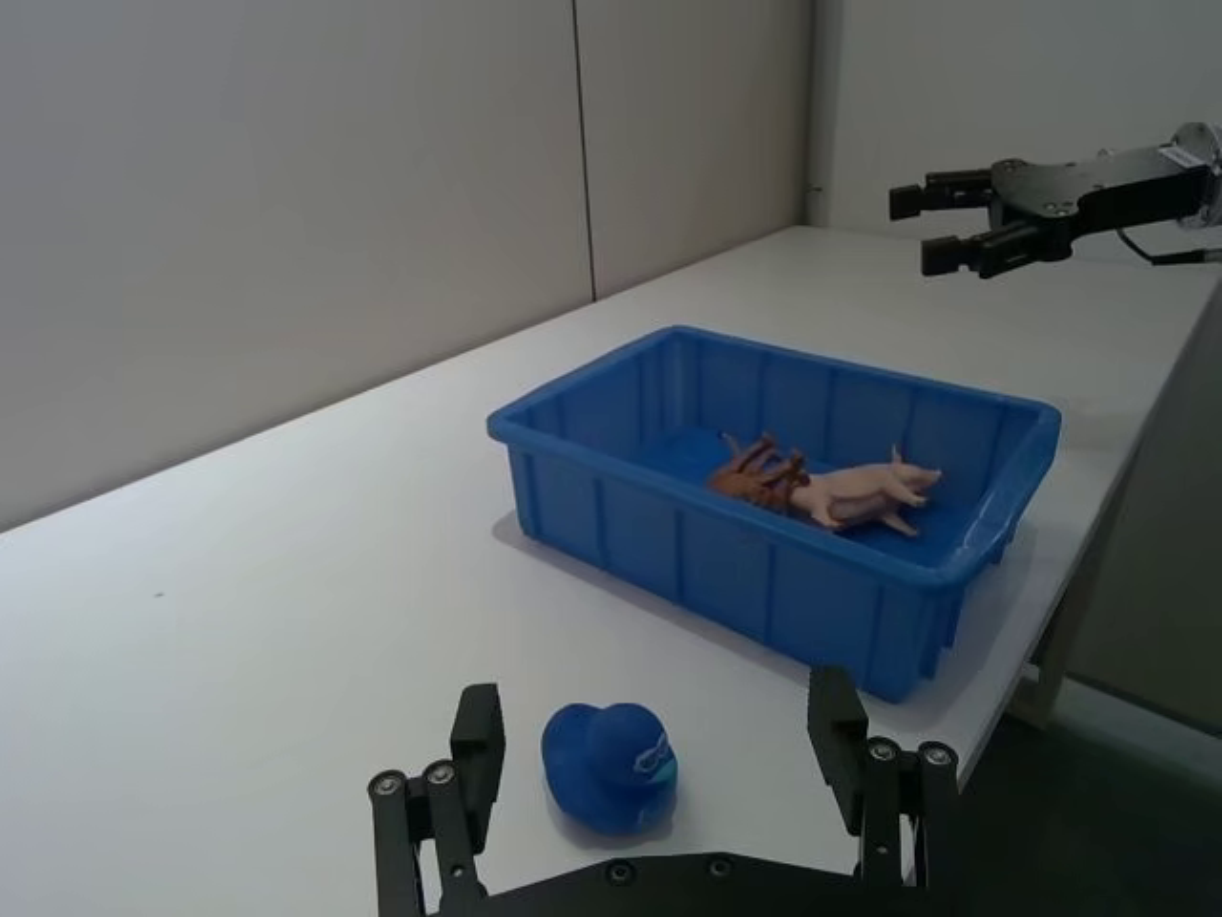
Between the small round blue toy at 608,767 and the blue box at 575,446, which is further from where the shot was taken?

The blue box.

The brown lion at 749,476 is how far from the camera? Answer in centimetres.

39.0 cm.

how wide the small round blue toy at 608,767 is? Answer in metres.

0.046 m.

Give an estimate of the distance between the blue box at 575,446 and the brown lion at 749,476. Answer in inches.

3.7 in.

